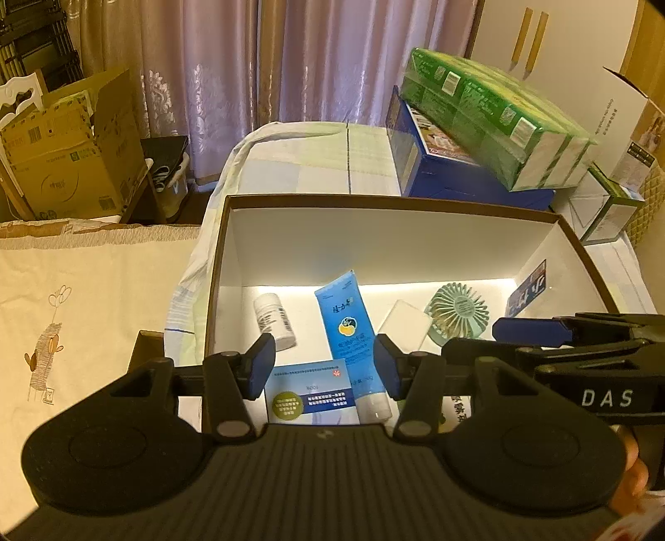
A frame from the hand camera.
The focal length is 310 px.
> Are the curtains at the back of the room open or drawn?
Drawn closed
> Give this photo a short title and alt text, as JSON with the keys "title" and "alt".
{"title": "Gripper over a box of small items", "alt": "A black two-jawed gripper in front of an open white box holding a blue tube, a small white bottle, a blue and white packet and a round green ribbed object, with curtains and cardboard boxes behind."}
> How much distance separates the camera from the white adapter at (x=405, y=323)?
About 275 millimetres.
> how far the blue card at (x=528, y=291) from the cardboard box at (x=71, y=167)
About 1047 millimetres.
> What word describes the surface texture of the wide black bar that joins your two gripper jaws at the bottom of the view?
Ribbed
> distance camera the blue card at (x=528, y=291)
About 286 millimetres.
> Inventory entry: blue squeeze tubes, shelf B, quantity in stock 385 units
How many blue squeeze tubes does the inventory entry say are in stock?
The entry lists 385 units in stock.
